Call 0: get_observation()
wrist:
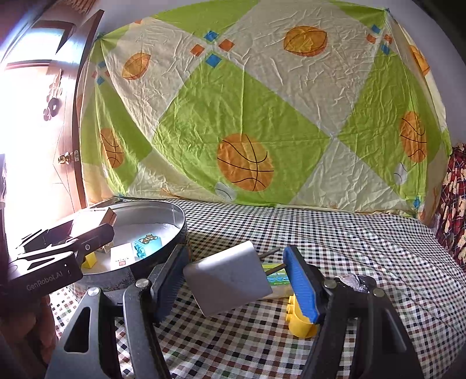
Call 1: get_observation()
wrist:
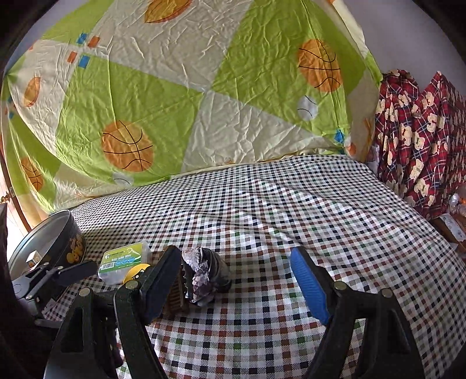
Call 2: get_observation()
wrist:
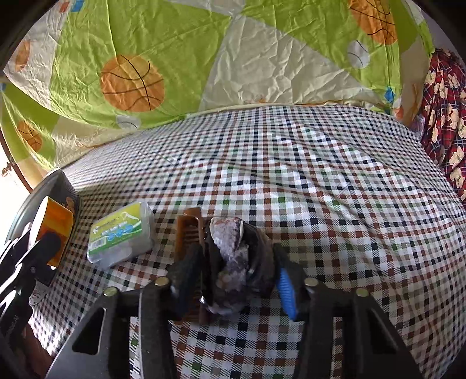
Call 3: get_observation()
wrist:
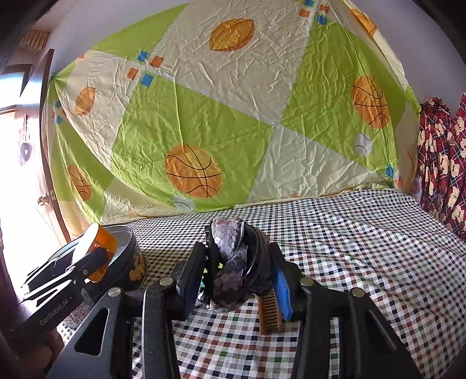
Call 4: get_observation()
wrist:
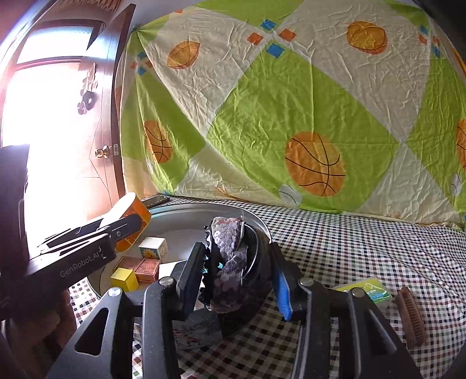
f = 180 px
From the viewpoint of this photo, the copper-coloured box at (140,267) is 22.1cm away.
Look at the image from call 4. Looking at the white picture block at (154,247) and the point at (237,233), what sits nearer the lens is the point at (237,233).
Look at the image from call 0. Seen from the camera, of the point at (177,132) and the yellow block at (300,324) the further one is the point at (177,132).
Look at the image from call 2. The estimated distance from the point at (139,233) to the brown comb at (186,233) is 4.3cm.
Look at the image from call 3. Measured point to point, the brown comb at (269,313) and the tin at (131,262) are 22.0cm apart.
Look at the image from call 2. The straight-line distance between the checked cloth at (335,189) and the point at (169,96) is 34.8cm.
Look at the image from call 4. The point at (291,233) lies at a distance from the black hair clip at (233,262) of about 28.5cm.
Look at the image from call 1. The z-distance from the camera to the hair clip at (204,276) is 15.6cm.
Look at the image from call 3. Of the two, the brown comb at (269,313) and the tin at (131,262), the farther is the tin.
